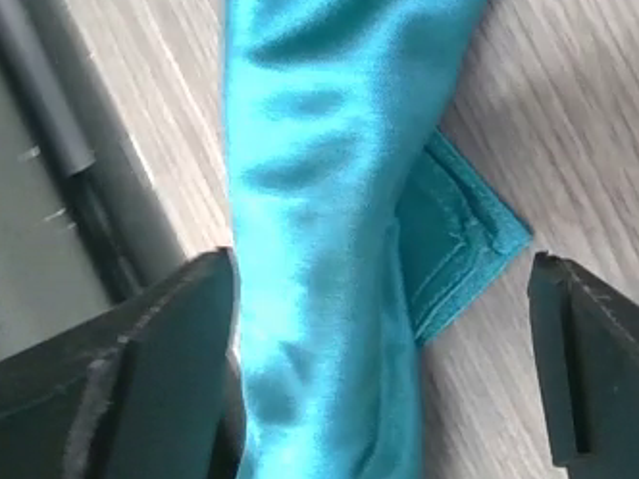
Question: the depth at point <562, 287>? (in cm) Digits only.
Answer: 12.9

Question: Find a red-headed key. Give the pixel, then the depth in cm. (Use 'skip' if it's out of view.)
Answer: skip

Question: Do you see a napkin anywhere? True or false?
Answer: true

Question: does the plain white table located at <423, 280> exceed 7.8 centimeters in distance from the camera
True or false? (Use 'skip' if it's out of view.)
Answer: skip

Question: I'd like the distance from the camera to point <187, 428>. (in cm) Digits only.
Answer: 12.4

